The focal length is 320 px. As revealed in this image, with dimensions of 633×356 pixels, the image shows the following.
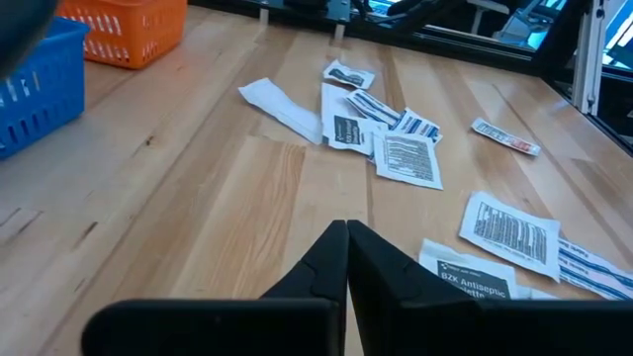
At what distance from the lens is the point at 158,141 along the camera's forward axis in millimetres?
210

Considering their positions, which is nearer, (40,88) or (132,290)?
(132,290)

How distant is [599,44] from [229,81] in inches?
17.71

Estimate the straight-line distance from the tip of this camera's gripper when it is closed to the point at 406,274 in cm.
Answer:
4.3

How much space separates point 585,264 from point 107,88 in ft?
1.149

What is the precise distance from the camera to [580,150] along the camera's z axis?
0.306m

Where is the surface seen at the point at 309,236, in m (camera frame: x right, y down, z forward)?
(-0.005, 0.030, 0.171)

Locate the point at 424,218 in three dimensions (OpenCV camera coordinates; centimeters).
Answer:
(6.5, 2.3, 19.7)

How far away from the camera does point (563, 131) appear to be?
33.4 cm

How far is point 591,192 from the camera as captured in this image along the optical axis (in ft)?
0.829

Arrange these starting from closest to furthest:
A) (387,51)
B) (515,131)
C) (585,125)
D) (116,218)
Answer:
(116,218)
(515,131)
(585,125)
(387,51)

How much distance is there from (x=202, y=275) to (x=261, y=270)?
2.6 cm

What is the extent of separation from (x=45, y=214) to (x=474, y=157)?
284 mm

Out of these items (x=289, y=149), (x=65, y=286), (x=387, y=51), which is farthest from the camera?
(x=387, y=51)

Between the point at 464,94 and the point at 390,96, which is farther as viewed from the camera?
the point at 464,94

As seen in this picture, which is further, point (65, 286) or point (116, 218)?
point (116, 218)

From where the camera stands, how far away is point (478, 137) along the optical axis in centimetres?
28.9

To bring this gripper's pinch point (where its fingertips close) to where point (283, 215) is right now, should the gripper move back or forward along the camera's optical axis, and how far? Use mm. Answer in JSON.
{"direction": "forward", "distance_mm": 70}

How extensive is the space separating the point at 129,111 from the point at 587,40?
1.705 ft

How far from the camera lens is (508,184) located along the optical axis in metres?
0.241

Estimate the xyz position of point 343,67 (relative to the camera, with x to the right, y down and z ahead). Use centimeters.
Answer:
(2.7, -12.3, 34.7)

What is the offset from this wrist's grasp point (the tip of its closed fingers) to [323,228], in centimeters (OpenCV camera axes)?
(-0.7, 0.7, 6.7)

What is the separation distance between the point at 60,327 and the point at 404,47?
474 millimetres

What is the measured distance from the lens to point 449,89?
37.0 centimetres

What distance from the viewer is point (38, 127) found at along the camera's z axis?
185mm

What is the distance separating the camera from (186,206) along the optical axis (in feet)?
0.567

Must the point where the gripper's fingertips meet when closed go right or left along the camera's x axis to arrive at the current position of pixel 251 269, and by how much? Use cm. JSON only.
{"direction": "left", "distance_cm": 4.2}
